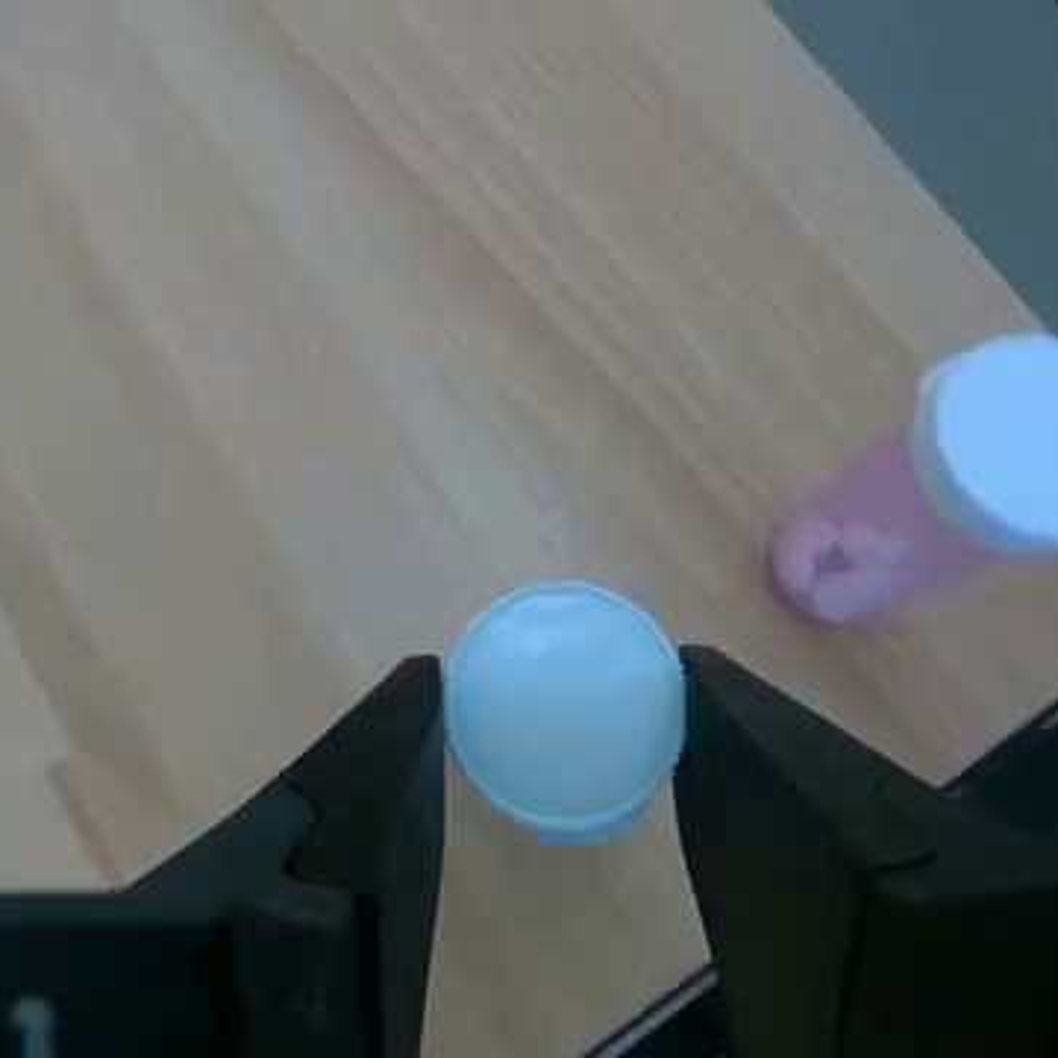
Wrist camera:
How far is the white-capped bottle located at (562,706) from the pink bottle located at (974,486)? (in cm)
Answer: The actual distance between the white-capped bottle located at (562,706) and the pink bottle located at (974,486) is close to 5.5 cm.
